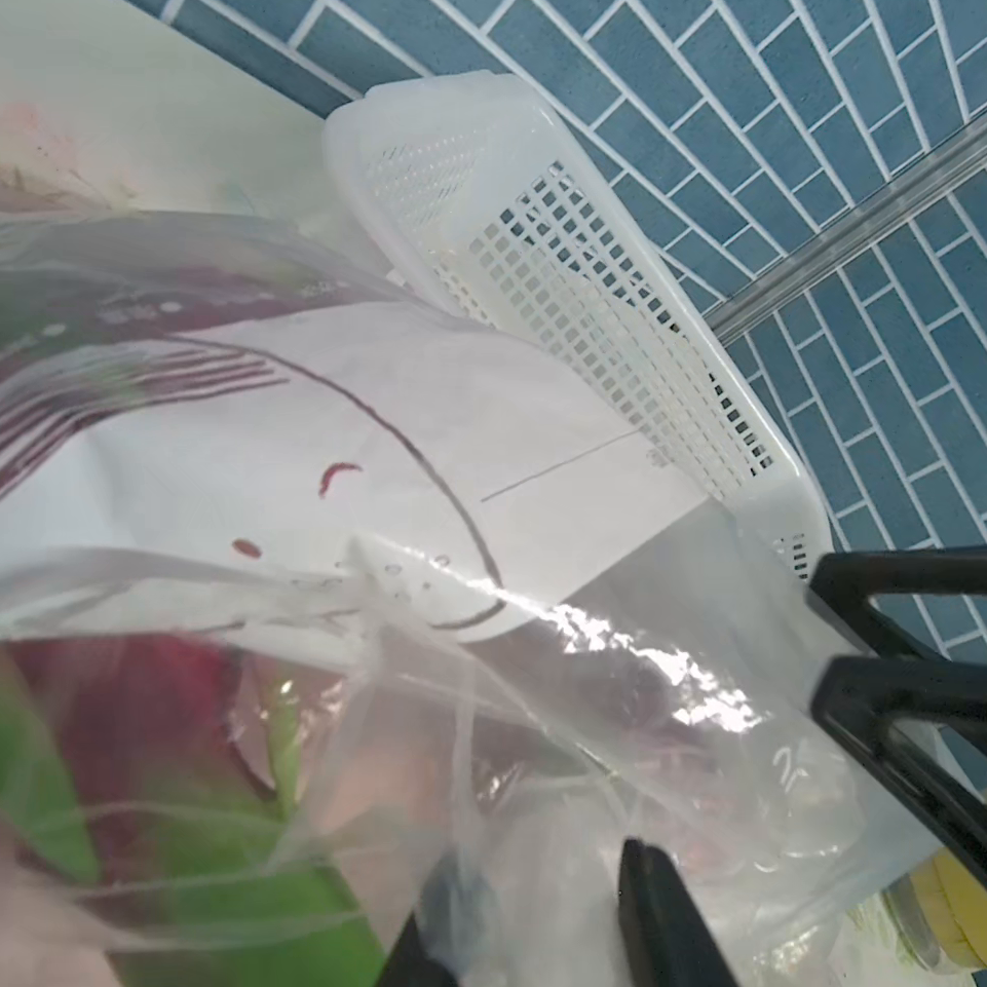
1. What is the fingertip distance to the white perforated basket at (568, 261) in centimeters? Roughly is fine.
41 cm
